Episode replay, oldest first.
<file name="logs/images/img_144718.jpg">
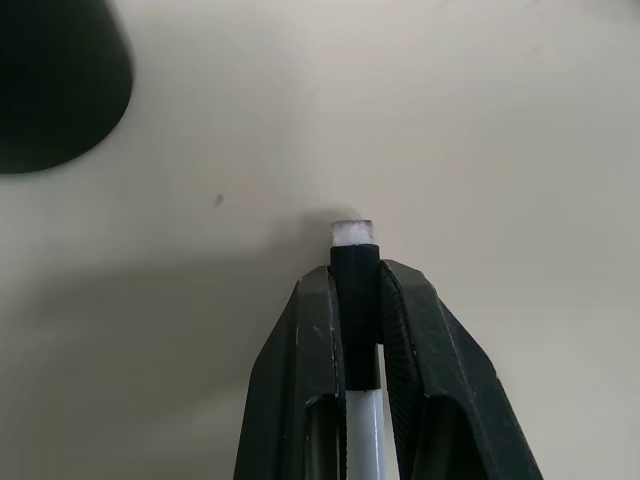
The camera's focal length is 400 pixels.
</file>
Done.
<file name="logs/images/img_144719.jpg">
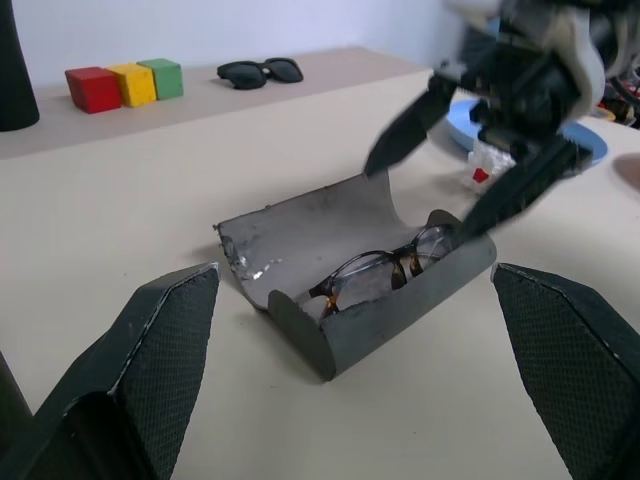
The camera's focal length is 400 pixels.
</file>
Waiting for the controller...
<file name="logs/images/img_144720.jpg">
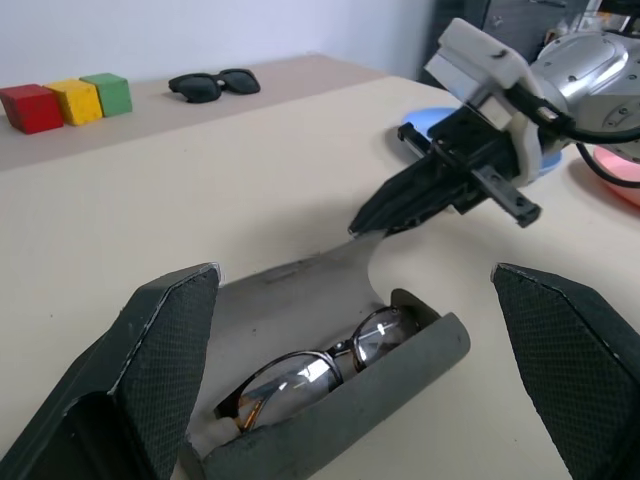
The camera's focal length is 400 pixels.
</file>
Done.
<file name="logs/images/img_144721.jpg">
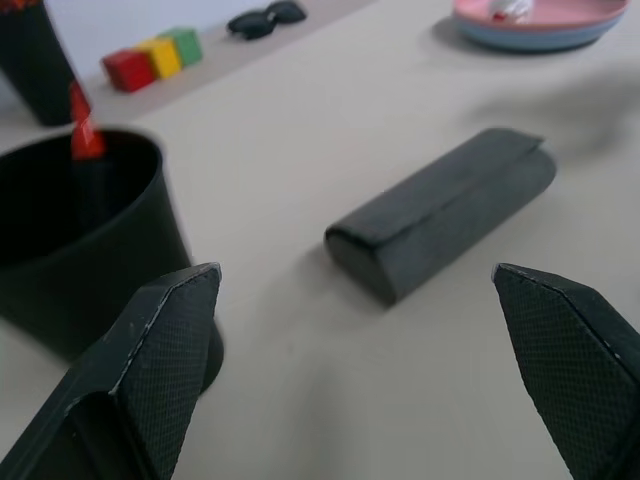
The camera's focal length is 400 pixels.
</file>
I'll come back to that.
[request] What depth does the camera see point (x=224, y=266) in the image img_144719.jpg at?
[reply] about 26.1cm
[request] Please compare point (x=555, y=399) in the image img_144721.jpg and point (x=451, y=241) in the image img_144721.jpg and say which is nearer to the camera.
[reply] point (x=555, y=399) in the image img_144721.jpg
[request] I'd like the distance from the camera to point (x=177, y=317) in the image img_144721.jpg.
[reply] about 7.5cm
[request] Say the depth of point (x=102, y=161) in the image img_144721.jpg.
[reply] about 14.7cm
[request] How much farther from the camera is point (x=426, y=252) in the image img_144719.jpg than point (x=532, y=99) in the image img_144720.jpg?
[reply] 4.5cm
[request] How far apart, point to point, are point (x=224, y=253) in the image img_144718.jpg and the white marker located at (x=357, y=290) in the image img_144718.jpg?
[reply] about 4.0cm
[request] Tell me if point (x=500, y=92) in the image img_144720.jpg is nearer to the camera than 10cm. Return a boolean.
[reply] false
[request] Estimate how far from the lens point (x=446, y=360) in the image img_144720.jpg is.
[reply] about 21.0cm
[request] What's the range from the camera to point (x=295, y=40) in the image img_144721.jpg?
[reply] about 56.9cm
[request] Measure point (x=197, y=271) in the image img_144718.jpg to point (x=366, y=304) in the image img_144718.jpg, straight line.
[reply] about 4.7cm
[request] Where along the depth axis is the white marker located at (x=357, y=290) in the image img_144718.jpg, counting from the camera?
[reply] about 9.2cm
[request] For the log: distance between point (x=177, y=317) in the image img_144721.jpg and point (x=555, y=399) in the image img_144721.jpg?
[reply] about 7.4cm
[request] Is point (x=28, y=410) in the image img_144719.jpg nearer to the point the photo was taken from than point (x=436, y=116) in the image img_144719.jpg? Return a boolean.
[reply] true
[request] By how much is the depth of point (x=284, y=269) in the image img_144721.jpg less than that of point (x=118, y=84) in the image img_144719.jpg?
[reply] 21.1cm
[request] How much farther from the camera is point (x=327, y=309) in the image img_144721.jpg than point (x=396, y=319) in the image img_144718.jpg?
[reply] 14.7cm
